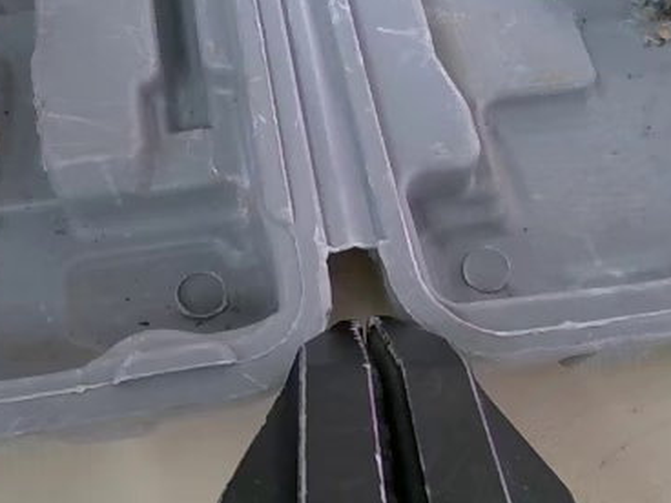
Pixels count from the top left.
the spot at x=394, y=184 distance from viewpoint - 4 inches
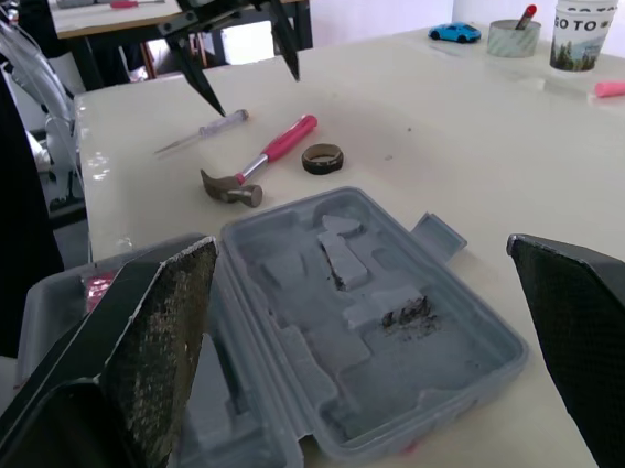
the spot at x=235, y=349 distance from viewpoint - 10 inches
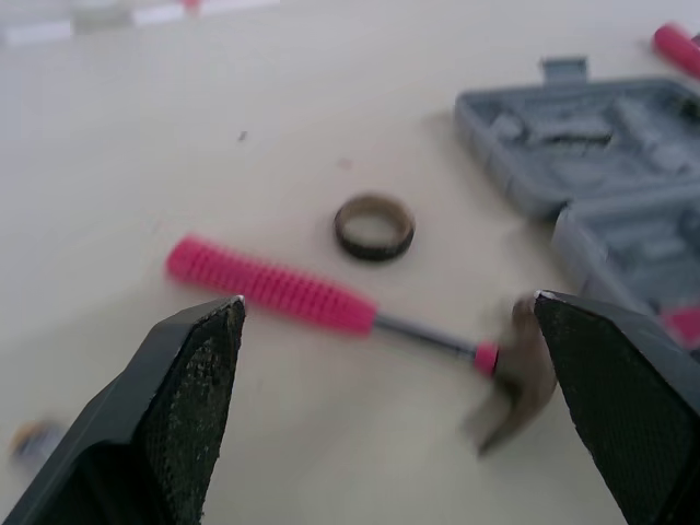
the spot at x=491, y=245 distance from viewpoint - 8 inches
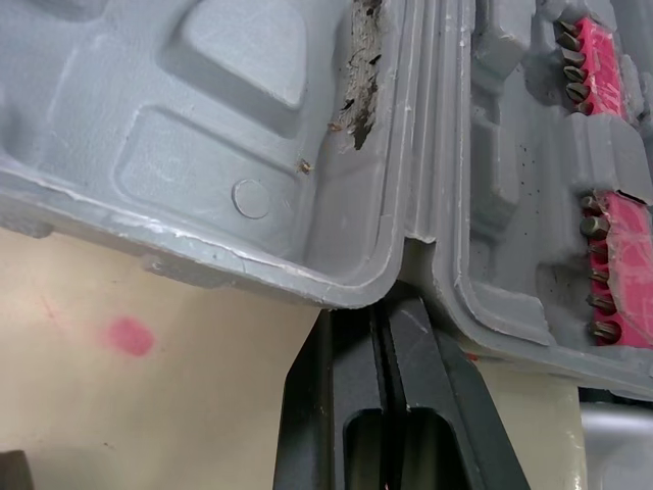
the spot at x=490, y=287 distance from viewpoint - 3 inches
